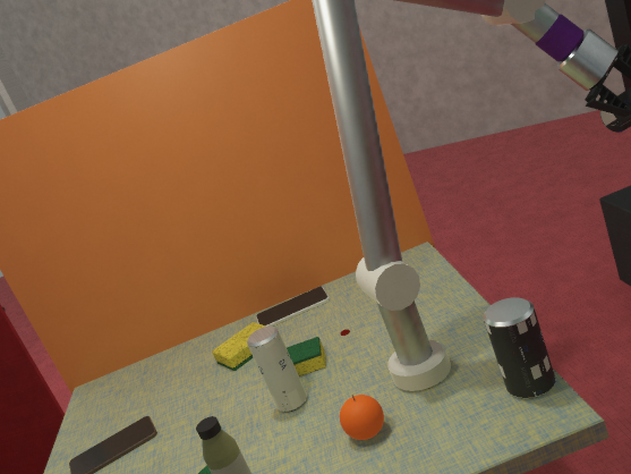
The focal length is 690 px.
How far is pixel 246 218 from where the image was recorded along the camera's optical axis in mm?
1432

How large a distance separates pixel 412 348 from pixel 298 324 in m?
0.392

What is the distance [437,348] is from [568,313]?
126.4cm

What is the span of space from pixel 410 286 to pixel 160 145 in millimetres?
633

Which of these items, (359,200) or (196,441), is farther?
(196,441)

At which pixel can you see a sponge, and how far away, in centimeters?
(236, 348), 130.8 centimeters

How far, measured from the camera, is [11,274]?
1394mm

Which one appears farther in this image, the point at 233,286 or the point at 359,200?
the point at 233,286

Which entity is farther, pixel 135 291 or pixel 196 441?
pixel 135 291

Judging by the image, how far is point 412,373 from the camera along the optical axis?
101.8 centimetres

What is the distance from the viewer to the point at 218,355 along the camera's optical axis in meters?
1.319

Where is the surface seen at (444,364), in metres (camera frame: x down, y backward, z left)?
(0.189, -1.031, -0.191)

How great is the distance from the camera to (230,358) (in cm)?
128.5

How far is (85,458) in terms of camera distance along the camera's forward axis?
1.187 metres

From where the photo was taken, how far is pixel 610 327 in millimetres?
2025

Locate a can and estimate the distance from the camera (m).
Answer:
(276, 369), 1.073 m

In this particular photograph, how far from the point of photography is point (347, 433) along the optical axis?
3.165 feet

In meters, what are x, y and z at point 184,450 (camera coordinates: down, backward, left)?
(0.344, -1.114, 0.212)

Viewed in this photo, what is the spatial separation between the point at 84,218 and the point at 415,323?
732 mm

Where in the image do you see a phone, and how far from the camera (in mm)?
(292, 307), 1433 mm
